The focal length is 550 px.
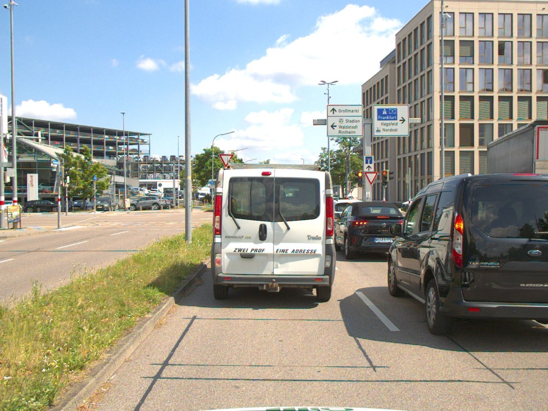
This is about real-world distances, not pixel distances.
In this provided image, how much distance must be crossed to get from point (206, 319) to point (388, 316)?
2.45 m

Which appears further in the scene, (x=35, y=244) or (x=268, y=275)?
(x=35, y=244)

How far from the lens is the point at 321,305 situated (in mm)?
8072

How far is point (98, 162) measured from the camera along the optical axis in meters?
58.5

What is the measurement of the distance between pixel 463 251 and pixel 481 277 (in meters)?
0.32

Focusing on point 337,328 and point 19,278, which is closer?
point 337,328

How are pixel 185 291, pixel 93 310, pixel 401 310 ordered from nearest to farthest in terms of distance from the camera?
pixel 93 310
pixel 401 310
pixel 185 291

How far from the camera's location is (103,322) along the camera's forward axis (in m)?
6.02

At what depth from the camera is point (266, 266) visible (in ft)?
26.8

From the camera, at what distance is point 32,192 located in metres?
65.5

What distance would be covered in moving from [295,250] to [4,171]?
2845cm

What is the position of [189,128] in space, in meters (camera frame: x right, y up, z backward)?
(-2.45, 2.14, -16.13)

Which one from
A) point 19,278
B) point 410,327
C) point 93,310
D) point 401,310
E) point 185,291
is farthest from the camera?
point 19,278

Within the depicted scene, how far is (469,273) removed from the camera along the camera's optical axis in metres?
5.89

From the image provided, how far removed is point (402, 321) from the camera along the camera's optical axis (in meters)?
7.12

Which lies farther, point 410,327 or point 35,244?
point 35,244

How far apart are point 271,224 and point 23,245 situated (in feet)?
48.5

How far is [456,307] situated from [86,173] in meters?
59.1

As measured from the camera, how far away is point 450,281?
6028 mm

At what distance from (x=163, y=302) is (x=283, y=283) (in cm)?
170

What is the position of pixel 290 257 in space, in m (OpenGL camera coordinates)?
(0.25, -0.71, -8.01)

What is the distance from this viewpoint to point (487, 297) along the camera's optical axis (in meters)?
5.79

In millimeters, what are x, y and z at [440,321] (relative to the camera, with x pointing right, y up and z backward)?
(1940, -1281, -6419)
